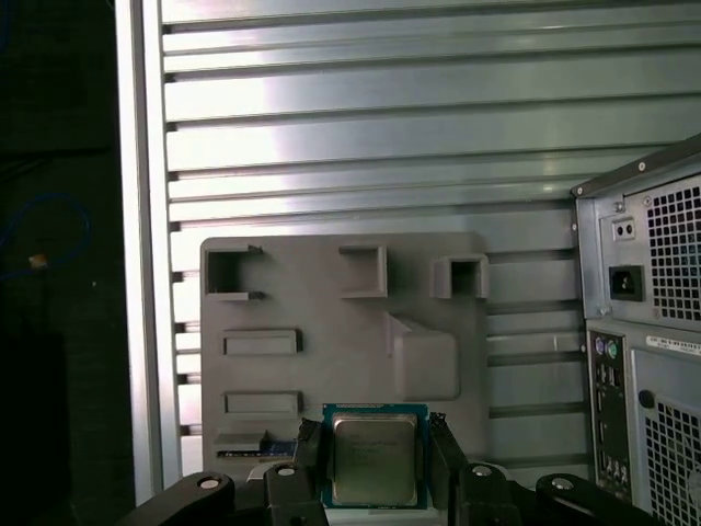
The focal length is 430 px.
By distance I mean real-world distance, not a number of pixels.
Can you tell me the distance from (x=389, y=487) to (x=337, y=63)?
0.31 m

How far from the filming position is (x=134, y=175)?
34.1cm

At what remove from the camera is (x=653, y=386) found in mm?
254

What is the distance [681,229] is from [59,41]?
1538 mm

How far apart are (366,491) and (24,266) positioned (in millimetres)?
1385

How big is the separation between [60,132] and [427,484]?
142.7 centimetres

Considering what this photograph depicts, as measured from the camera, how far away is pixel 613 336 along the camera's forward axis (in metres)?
0.29

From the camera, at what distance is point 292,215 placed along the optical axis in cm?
34.1

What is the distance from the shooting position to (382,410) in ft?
0.50

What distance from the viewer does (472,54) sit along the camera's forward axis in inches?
13.54

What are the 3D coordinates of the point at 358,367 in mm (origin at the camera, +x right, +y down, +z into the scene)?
(6, 75, 330)

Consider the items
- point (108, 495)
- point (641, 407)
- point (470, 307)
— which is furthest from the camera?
point (108, 495)

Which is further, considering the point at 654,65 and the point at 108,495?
the point at 108,495

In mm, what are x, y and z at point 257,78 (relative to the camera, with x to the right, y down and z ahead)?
(-74, -152, 344)

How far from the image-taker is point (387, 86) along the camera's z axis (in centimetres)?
34.3

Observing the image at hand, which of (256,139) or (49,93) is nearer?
(256,139)

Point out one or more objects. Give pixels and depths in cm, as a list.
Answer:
- grey moulded plastic tray (328,330): 33.1 cm

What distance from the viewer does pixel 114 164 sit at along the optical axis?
119.8 cm
